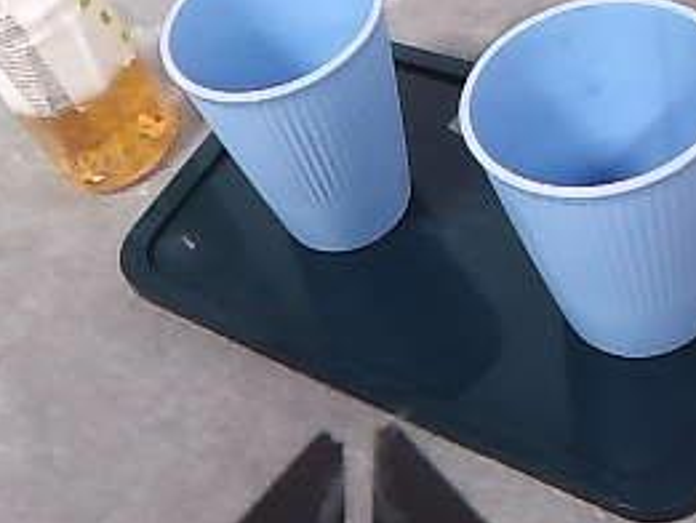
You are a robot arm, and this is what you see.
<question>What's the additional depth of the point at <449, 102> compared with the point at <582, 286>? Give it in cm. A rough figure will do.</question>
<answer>13 cm.</answer>
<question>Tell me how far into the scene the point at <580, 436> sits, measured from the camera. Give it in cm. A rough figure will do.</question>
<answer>41 cm.</answer>
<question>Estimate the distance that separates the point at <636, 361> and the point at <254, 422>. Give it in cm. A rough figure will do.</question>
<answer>14 cm.</answer>
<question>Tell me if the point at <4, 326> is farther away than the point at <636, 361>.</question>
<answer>Yep.</answer>
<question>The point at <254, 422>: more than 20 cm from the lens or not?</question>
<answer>Yep.</answer>
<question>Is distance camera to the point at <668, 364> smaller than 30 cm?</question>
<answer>Nope.</answer>
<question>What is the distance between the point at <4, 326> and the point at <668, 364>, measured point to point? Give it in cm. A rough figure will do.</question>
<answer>28 cm.</answer>
